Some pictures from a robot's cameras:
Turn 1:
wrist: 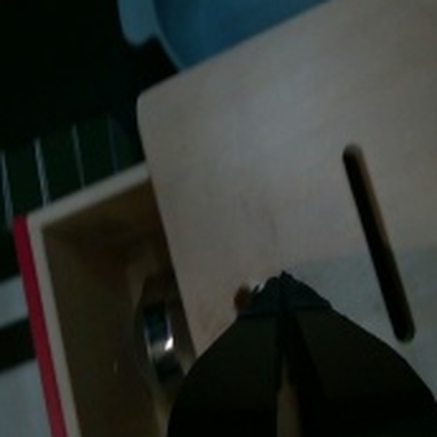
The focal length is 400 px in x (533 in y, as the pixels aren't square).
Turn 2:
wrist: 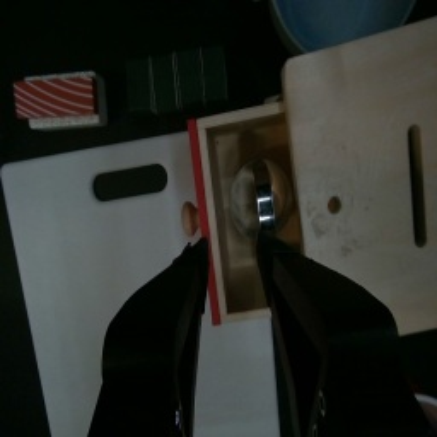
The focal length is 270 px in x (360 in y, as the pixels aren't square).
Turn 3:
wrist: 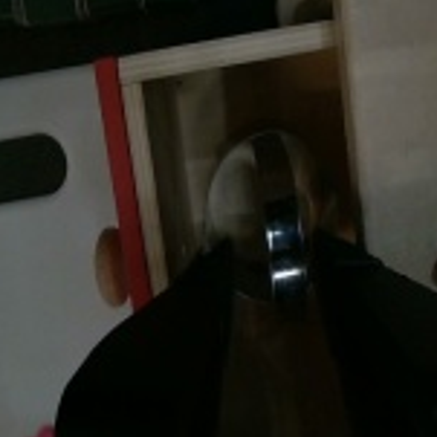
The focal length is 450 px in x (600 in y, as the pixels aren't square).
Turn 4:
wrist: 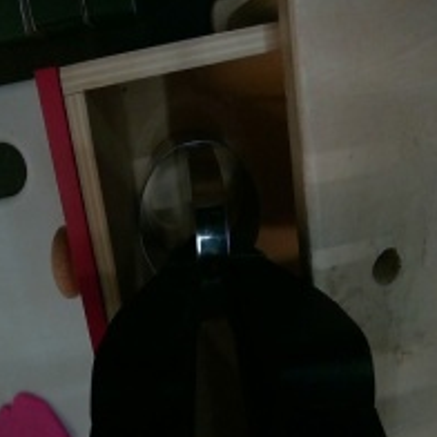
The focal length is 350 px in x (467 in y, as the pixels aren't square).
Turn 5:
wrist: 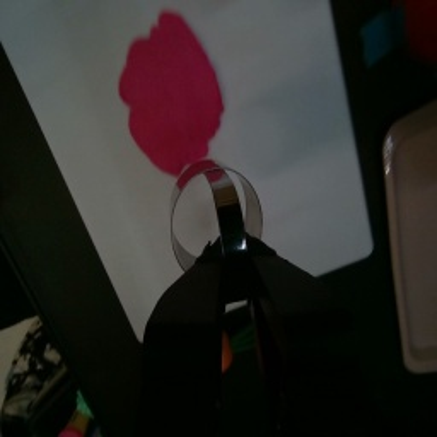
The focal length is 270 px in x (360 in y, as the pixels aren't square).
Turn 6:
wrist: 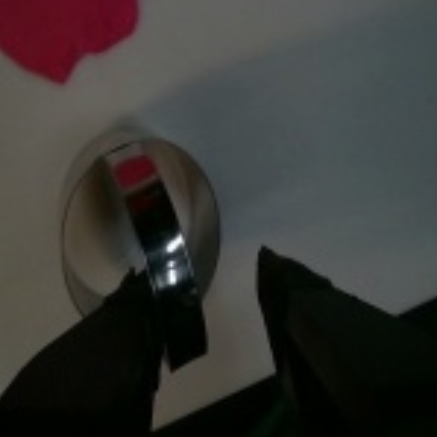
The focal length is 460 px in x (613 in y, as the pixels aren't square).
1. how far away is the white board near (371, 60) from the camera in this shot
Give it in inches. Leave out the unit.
7.3
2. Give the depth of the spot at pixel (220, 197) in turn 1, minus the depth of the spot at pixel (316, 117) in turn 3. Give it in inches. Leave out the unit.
-2.5
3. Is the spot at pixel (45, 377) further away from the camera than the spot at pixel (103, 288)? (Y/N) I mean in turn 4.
Y
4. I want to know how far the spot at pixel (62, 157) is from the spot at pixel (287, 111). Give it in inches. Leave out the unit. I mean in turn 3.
4.3
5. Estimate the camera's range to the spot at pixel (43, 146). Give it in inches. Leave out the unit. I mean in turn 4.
7.0
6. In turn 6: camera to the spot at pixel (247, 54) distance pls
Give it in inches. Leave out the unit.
7.0
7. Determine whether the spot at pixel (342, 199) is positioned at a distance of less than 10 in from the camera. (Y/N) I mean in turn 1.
Y
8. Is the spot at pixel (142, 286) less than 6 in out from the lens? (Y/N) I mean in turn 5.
N
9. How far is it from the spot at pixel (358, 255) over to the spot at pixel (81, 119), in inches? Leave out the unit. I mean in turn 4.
3.5
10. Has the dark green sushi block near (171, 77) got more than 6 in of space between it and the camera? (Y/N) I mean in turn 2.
Y
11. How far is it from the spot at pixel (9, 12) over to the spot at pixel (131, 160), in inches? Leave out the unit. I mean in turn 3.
3.4
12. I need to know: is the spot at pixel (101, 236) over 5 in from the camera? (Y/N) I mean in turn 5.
Y
